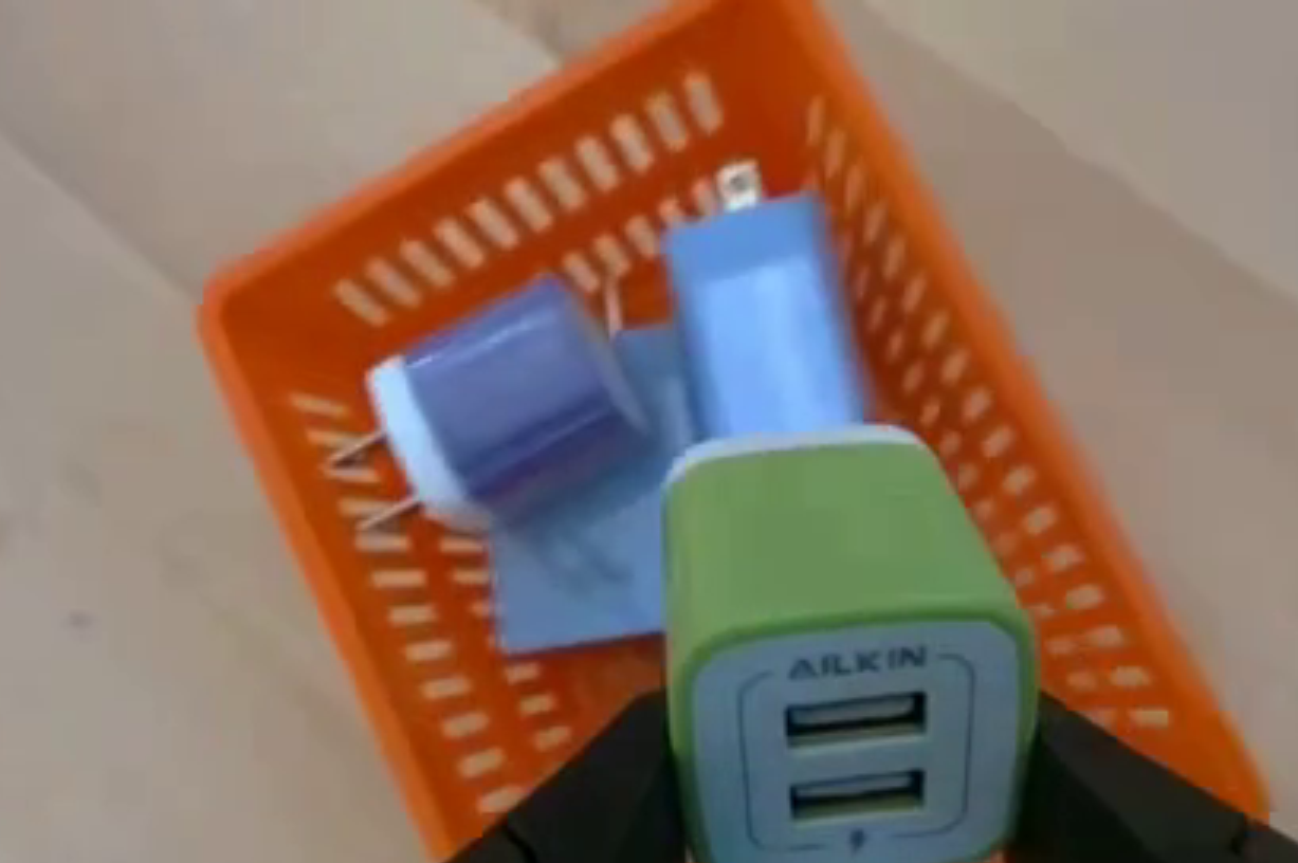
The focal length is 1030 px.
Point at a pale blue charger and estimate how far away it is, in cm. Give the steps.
Pixel: (769, 318)
Edge pixels: (676, 330), (842, 305)
Span in pixels = √((842 - 676)² + (330 - 305)²) = 168 px
Real span ≈ 2.7 cm
Depth = focal length · real span / span in pixels = 1030 · 2.7 / 168 = 16.6 cm
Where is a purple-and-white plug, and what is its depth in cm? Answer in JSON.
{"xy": [503, 404], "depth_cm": 15.8}
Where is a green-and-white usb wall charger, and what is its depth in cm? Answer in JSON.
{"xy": [848, 683], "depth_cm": 8.7}
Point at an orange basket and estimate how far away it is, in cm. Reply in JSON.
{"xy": [318, 414], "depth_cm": 17.7}
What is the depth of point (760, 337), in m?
0.16
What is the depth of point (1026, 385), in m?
0.15
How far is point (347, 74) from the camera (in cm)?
23.1
